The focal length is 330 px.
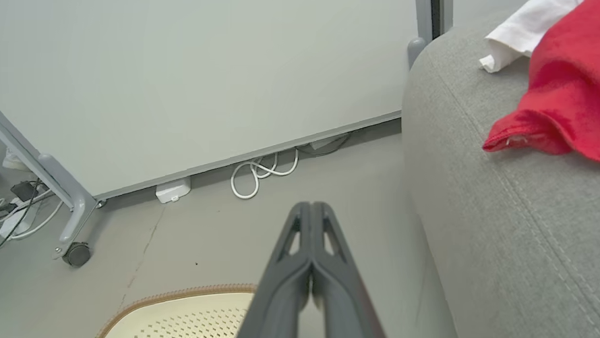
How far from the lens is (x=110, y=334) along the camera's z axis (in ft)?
1.57

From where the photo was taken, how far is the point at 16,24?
2.242ft

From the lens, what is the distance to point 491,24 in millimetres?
400

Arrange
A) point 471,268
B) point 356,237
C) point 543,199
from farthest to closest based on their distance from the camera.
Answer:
point 356,237 > point 471,268 > point 543,199

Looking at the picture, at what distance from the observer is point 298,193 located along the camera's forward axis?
81.7cm

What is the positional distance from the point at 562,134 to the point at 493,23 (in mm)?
251

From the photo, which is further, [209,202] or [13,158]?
[13,158]

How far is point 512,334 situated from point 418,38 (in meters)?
0.66

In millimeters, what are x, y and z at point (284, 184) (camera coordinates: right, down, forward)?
(-43, 41, 870)

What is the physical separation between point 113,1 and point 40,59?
0.734 feet

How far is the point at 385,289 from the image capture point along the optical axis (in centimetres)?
55.3

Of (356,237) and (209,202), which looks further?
(209,202)

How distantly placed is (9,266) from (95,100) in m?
0.64

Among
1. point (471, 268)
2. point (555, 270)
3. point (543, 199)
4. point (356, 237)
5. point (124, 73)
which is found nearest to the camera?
point (555, 270)

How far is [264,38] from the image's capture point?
713 mm

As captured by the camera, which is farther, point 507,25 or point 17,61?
point 17,61

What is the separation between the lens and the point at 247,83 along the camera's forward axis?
0.77 metres

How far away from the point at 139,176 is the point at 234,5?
20.86 inches

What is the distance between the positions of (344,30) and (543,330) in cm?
65.5

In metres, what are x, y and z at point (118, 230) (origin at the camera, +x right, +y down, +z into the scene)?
(-0.512, 0.174, 0.939)

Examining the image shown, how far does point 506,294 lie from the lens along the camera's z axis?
20.8 cm

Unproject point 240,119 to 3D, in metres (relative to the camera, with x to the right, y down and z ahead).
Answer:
(-0.147, -0.121, 0.831)

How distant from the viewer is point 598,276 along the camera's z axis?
0.526ft
